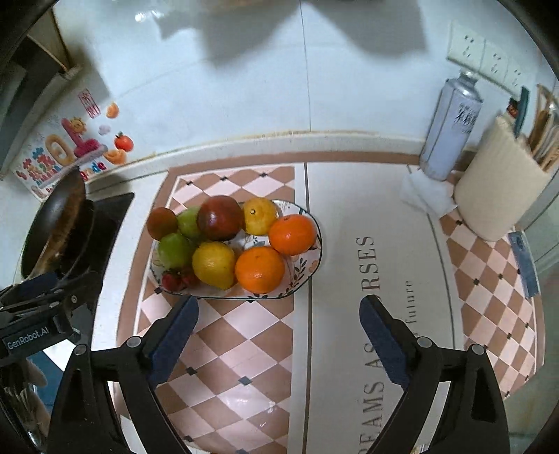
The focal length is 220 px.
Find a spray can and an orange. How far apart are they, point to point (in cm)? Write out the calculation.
Spray can: pixel (445, 123), depth ≈ 25.6 cm
Orange: pixel (259, 268), depth ≈ 25.6 cm
Difference in the image plane ≈ 40.1 cm
Depth difference = 25.6 − 25.6 = 0.0 cm
Total distance = √(difference in the image plane² + depth difference²) = √(40.1² + 0.0²) = 40.1 cm
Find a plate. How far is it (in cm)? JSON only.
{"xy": [301, 267], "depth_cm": 29.7}
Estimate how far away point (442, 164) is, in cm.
31.9
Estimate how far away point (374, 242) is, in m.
0.314
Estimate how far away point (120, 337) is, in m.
0.278
